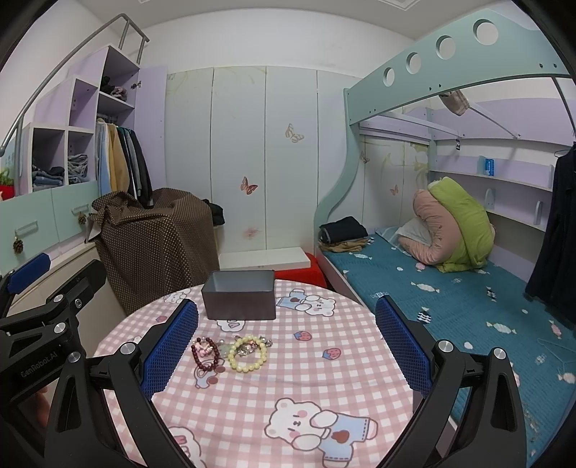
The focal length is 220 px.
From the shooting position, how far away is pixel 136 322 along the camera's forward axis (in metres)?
0.392

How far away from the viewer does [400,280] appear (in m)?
1.091

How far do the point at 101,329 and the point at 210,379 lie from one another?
0.913m

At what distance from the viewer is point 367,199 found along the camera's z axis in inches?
69.24

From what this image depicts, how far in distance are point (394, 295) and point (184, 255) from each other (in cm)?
98.6

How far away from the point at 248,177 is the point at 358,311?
4.500ft

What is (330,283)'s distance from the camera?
1538mm

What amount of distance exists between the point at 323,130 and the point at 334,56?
0.747 meters

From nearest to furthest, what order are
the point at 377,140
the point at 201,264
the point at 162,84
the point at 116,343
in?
the point at 116,343 → the point at 201,264 → the point at 162,84 → the point at 377,140

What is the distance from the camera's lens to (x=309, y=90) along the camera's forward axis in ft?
4.742

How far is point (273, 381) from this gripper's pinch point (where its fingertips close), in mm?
228

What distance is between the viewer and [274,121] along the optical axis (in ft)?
4.887

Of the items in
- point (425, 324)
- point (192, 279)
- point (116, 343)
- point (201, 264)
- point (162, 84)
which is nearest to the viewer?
point (116, 343)

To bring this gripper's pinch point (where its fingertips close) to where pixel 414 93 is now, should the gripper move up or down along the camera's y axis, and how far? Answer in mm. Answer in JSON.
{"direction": "up", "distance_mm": 724}

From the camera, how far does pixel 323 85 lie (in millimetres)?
1441

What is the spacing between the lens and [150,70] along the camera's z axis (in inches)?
43.41

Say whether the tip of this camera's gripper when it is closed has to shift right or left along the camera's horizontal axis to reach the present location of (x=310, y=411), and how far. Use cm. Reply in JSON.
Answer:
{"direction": "right", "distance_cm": 3.4}

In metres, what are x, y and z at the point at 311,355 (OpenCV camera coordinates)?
(0.045, 0.189, 0.328)

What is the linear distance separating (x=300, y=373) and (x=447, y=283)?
1.142 m

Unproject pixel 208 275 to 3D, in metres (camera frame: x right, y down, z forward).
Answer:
(-0.415, 0.197, 1.172)

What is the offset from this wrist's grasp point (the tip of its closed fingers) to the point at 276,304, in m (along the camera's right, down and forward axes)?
(-0.017, 0.106, 0.354)

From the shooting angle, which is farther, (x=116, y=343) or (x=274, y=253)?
(x=274, y=253)

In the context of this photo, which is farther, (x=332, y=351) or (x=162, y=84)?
(x=162, y=84)

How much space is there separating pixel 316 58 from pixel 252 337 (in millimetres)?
1974

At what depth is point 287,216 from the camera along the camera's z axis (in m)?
1.720

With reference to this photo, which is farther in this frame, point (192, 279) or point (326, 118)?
point (326, 118)

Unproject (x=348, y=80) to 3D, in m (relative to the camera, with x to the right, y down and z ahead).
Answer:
(0.536, -1.317, 1.447)
